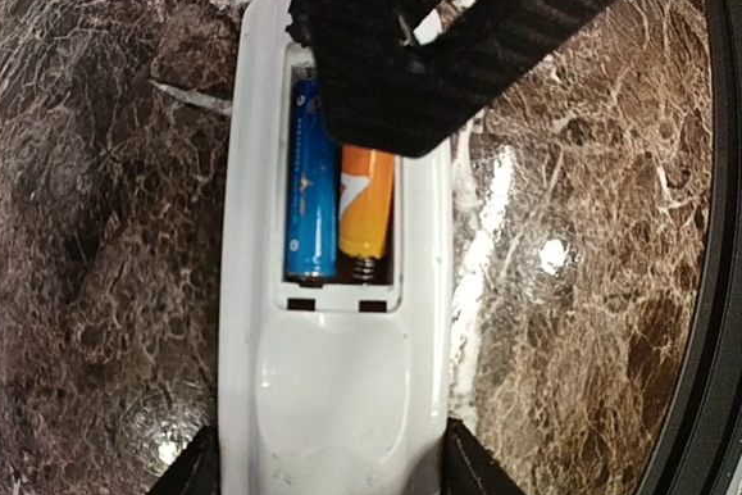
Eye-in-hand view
Prompt: to point at the blue battery @ [309, 185] how must the gripper move in left right and up down
Answer in a sentence.
Response: The move is 0.5 cm to the left and 5.6 cm up.

Prompt: Can you confirm the jaws are lined up with the orange battery @ [365, 210] to within 3 cm? (Y/N)
Response: N

Prompt: Approach-axis distance from fingertips to the blue battery @ [309, 185], please. Tell me briefly.
Response: Roughly 1.9 cm.

Prompt: How much farther forward along the approach axis is the orange battery @ [365, 210] than the fingertips? Answer in a sentence.
Response: The orange battery @ [365, 210] is 1.6 cm ahead.

Prompt: how far from the white remote control are the gripper tips right now
Tell me briefly.
Response: 2.5 cm, roughly.

